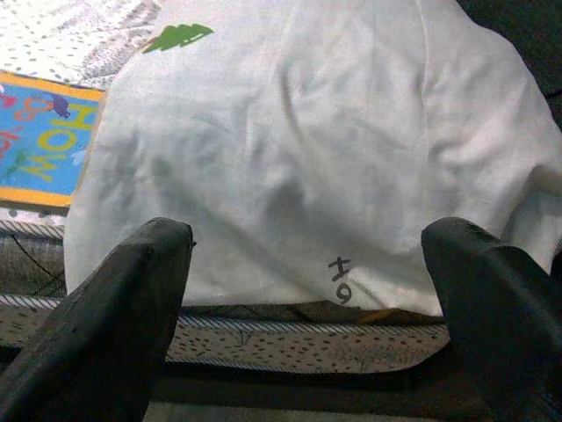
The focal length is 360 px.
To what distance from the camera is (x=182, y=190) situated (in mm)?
232

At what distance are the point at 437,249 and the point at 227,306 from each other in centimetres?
22.3

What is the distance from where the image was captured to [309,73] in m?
0.215

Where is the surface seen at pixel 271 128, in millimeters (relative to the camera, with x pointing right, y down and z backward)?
(-6, -46, -212)

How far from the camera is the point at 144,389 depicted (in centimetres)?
7.2

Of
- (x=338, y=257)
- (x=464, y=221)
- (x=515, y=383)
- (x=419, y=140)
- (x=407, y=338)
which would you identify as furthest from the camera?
(x=407, y=338)

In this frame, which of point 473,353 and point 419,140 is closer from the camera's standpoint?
point 473,353

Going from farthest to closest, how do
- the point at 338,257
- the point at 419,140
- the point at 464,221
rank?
the point at 338,257, the point at 419,140, the point at 464,221

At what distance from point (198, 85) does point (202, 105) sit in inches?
0.53

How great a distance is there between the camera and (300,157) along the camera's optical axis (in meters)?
0.212

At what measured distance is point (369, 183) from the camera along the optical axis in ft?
0.697

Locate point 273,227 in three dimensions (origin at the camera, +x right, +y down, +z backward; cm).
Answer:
(-0.5, 1.3, -23.0)

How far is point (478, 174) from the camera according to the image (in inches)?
8.14

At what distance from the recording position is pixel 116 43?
0.466m

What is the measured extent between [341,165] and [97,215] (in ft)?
0.553

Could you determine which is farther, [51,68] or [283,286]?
[51,68]

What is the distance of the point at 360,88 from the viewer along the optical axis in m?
0.212

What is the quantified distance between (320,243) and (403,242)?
5.3cm

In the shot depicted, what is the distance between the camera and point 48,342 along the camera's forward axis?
53 mm

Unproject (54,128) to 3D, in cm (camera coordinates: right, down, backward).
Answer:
(-21.9, -7.6, -34.4)

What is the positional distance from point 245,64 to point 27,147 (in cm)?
23.4

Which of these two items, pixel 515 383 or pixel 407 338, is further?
pixel 407 338

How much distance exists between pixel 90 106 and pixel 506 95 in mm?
371
